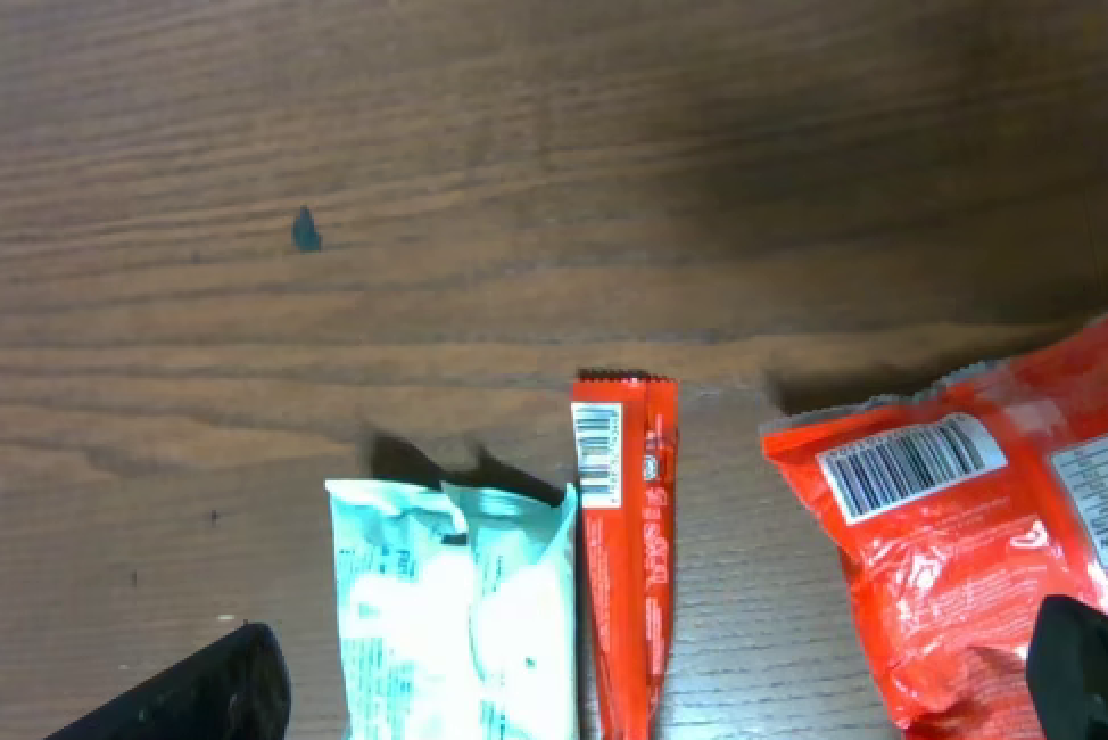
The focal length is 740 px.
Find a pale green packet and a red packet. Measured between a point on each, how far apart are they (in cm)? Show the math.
Pale green packet: at (451, 554), depth ≈ 21.9 cm
Red packet: at (624, 408), depth ≈ 23.0 cm
Offset across the image ≈ 6.7 cm
Depth offset = 23.0 - 21.9 = 1.1 cm
Total distance = √(offset across the image² + depth offset²) = √(6.7² + 1.1²) = 6.8 cm
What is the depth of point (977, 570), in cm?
19.0
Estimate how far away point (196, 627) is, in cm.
25.6
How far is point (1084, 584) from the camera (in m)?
0.183
